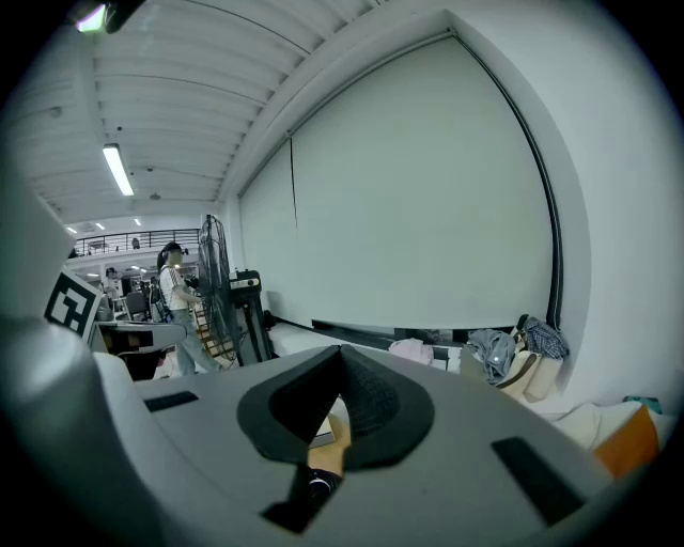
What is the depth value of the surface at (x=383, y=329) in cm?
122.8
Camera distance of the surface at (x=485, y=333) in cm?
62.0
Camera-to-surface at (x=414, y=220) range in cm?
79.2
